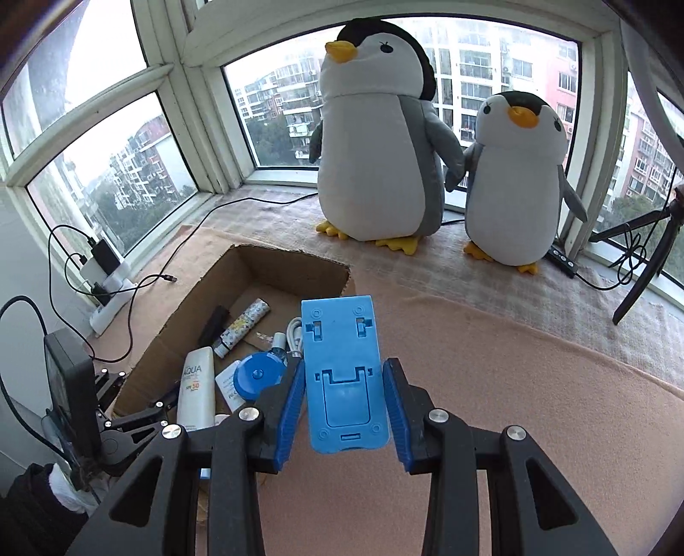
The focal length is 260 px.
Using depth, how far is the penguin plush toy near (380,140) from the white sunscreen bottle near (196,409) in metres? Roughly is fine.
0.33 meters.
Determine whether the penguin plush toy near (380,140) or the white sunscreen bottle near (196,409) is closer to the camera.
The white sunscreen bottle.
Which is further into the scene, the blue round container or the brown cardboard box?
The brown cardboard box.
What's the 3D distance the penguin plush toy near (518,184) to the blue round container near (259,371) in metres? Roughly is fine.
0.31 meters.
